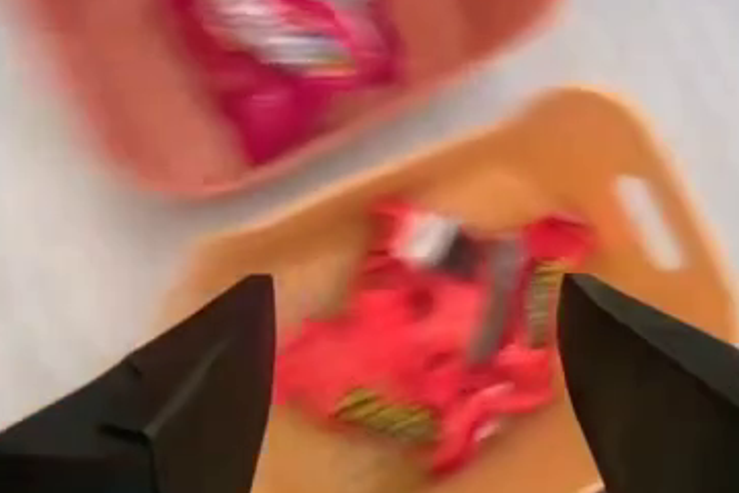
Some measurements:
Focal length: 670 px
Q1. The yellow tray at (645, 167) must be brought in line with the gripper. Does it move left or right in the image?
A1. Left.

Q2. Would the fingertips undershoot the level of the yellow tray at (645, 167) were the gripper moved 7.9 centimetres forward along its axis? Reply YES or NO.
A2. YES.

